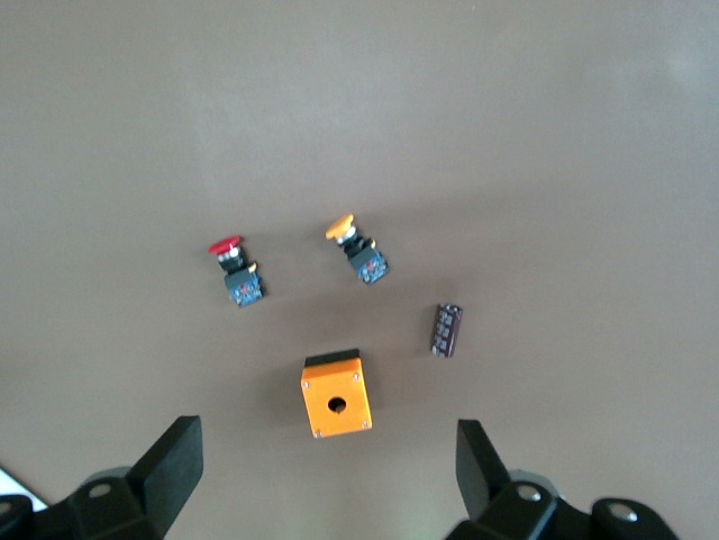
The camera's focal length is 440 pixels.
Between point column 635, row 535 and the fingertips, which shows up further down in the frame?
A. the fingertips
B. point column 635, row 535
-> B
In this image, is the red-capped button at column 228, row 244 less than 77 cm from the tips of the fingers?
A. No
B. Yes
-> B
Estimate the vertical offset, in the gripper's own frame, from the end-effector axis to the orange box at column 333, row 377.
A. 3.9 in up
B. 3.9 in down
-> B
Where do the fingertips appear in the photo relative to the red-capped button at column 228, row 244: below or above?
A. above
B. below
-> B
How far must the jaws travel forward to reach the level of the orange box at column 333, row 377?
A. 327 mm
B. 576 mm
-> A
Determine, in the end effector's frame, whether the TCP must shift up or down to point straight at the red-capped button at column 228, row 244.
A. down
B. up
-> B
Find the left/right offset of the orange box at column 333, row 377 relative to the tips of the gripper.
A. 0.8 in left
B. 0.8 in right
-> A
